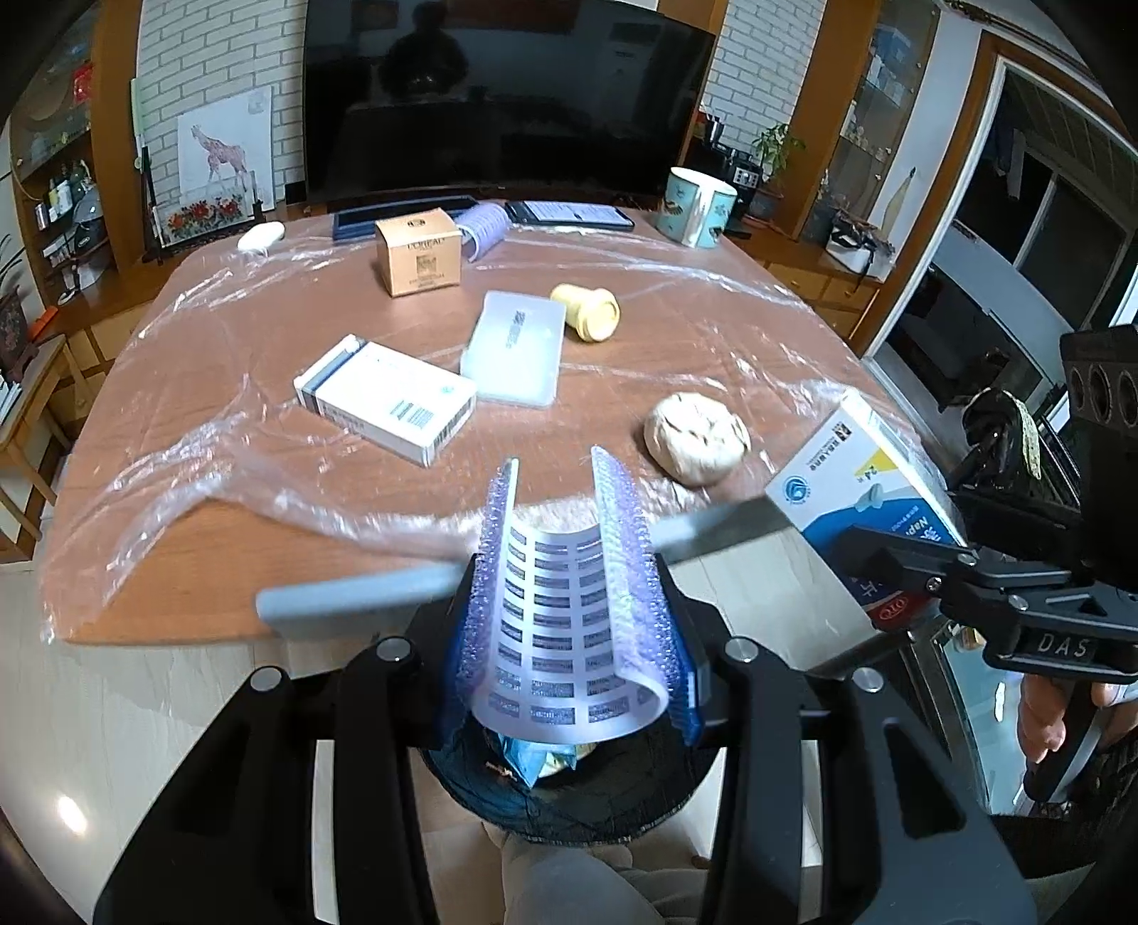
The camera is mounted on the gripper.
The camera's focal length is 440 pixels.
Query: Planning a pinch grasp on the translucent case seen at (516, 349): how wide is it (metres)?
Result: 0.053 m
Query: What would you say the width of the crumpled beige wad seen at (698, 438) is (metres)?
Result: 0.053 m
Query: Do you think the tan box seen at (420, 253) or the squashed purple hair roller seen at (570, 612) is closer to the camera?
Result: the squashed purple hair roller
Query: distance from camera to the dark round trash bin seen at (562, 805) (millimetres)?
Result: 293 mm
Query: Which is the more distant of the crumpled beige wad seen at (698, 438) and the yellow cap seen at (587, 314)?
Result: the yellow cap
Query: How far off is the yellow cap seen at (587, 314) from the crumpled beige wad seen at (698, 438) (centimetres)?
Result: 11.4 cm
